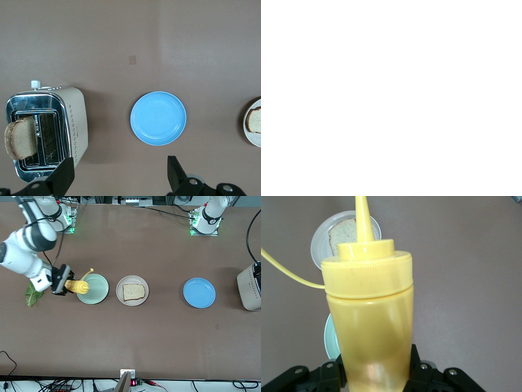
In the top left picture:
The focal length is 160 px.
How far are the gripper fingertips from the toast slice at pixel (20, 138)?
Approx. 13 in.
